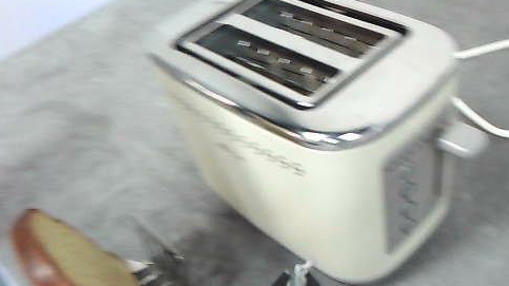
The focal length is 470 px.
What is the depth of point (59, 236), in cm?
35.3
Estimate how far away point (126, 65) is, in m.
0.74
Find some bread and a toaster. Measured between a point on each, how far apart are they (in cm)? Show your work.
Bread: at (79, 277), depth: about 32.6 cm
Toaster: at (322, 126), depth: about 29.8 cm
Gap in the image plane: about 19.3 cm
Depth gap = 32.6 - 29.8 = 2.8 cm
Distance = sqrt(gap in the image plane^2 + depth gap^2) = sqrt(19.3^2 + 2.8^2) = 19.5 cm
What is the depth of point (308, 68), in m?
0.36
